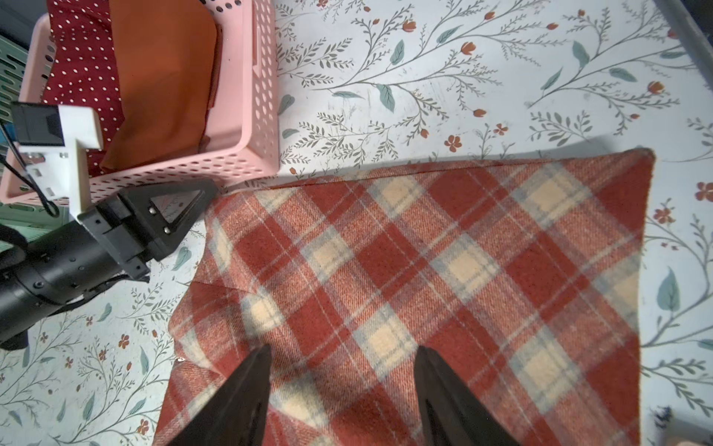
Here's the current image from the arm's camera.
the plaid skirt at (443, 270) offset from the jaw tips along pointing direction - 14.5 centimetres
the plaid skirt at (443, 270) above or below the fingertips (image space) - Above
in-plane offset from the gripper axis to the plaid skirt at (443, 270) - Right: 9.5 centimetres, down: 6.8 centimetres
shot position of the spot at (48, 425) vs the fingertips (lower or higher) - Lower
